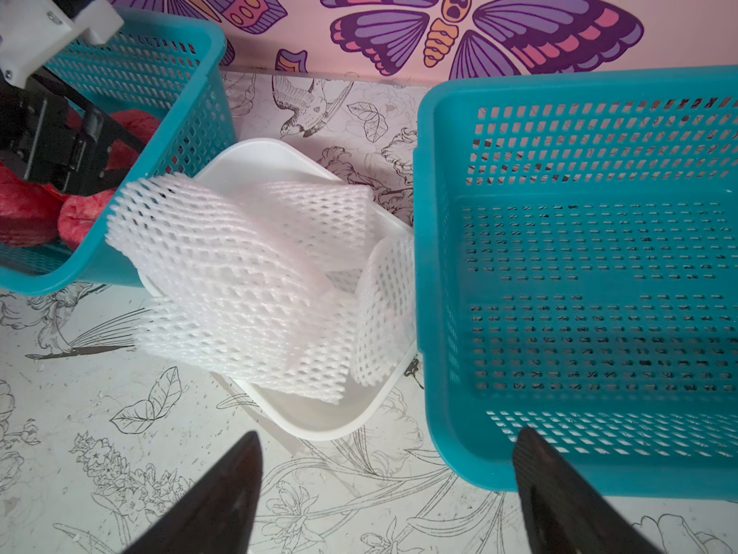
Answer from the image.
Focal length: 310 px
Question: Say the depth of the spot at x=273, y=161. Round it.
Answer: about 12 inches

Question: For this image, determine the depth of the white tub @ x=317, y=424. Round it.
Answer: about 8 inches

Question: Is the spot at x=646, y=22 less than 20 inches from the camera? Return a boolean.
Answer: true

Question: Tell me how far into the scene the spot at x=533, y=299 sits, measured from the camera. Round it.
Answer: about 11 inches

